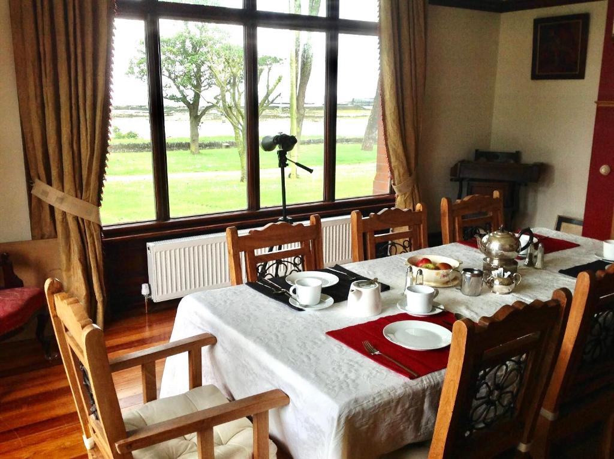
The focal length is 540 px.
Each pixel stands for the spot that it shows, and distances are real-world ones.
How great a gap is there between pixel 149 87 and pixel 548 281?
2631 mm

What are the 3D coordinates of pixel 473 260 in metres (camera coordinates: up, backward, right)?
(-0.14, -2.51, 0.78)

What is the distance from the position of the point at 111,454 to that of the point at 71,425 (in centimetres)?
122

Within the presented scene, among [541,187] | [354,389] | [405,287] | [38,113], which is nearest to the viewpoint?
[354,389]

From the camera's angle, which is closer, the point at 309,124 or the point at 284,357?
the point at 284,357

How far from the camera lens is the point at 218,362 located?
5.87 feet

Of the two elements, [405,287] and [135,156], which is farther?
[135,156]

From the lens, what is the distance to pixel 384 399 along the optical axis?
53.6 inches

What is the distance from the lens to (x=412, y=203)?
4.58 meters

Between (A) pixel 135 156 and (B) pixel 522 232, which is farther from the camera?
(A) pixel 135 156

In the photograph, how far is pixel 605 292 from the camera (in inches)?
61.1

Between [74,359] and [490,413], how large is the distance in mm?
1184

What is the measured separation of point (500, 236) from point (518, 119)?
3.10 metres

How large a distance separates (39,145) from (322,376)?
7.99 ft

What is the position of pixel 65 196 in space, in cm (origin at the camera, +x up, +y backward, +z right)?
(19, -318, -142)

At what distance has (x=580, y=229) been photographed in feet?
14.6

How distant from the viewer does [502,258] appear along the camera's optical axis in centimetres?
223

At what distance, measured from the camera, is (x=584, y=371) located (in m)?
1.67

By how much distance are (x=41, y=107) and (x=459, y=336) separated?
2781 mm

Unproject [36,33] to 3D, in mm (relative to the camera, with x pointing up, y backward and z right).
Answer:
(1079, -2980, -1491)

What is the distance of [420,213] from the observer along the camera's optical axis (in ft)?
9.21

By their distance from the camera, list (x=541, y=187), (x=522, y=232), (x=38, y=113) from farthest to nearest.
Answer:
(x=541, y=187) → (x=38, y=113) → (x=522, y=232)

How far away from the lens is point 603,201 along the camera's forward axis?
4270 mm
